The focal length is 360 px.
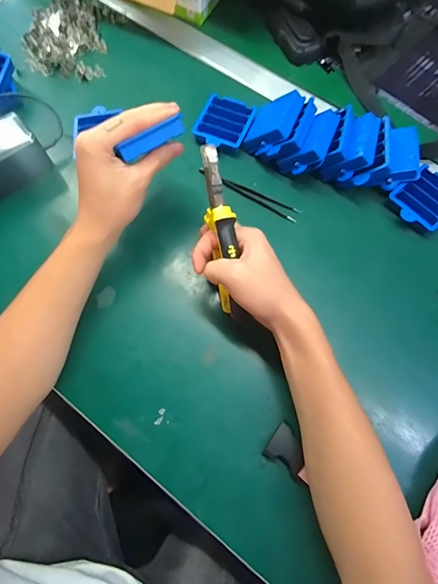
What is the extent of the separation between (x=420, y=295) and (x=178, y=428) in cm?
29.8

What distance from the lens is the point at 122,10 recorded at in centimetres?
52.9

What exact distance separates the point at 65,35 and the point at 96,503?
25.91 inches

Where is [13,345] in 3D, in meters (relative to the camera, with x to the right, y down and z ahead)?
(-0.182, 0.047, 0.319)

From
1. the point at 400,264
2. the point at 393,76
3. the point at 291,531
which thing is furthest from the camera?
the point at 393,76

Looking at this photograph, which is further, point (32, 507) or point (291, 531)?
point (32, 507)

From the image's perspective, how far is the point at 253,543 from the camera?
309 mm

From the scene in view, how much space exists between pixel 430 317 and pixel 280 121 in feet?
0.910

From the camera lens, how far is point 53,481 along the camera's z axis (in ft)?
1.473

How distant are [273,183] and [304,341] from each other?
22.8 cm

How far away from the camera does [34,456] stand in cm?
44.5

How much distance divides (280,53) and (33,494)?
0.669m

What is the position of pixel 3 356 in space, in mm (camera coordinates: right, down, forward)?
(-189, 57, 315)

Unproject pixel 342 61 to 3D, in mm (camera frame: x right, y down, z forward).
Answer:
(172, -321, 496)

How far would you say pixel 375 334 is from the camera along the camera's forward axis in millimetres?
390

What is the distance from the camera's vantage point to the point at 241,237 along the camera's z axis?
1.083 ft

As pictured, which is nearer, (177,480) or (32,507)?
(177,480)

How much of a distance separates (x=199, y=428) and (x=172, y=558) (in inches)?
8.29

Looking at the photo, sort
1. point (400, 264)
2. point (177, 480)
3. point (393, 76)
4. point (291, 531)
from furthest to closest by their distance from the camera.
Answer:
point (393, 76) → point (400, 264) → point (177, 480) → point (291, 531)

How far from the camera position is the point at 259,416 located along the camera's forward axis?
355mm

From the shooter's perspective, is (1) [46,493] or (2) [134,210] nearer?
(2) [134,210]

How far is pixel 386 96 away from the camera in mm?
481

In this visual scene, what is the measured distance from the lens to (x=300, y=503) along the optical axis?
31.4 cm
